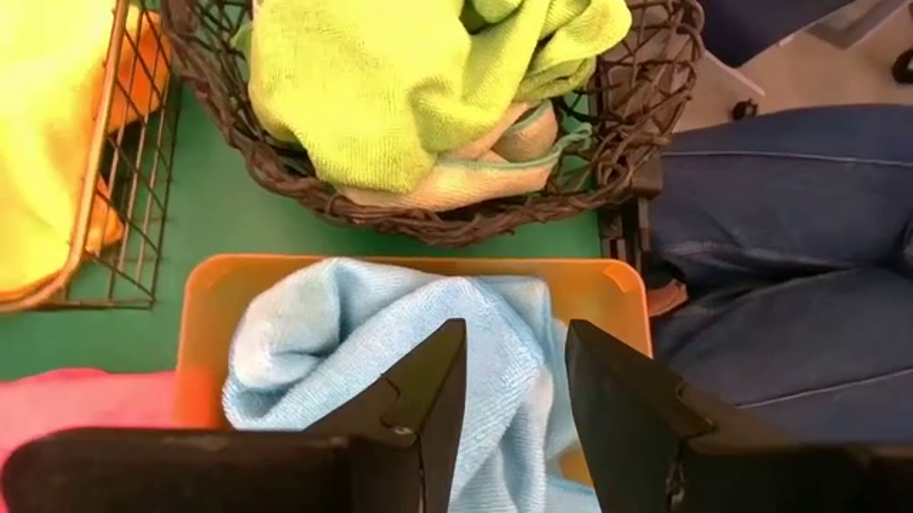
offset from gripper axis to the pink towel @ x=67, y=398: left 224 millimetres, down 100 millimetres
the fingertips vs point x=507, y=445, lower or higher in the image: higher
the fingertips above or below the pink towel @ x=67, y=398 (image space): above
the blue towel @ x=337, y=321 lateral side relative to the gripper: left
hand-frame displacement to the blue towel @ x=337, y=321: left 68 millimetres, down 45 millimetres, forward 98 millimetres
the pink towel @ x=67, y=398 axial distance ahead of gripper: 111 millimetres
